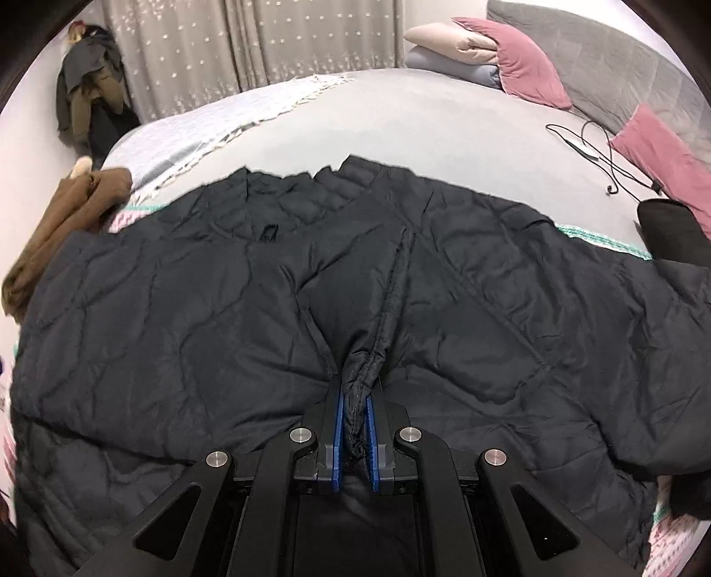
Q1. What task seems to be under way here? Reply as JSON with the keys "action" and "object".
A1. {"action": "folding or arranging", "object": "black jacket"}

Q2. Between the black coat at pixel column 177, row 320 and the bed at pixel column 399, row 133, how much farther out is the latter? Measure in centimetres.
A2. 17.0

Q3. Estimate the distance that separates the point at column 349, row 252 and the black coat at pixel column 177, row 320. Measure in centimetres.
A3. 13.6

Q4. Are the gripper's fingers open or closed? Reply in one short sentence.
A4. The gripper is nearly closed, with its fingers pinching a fold of fabric.

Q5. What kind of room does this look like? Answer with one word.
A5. Bedroom

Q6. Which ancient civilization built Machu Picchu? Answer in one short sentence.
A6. Machu Picchu was built by the Inca.

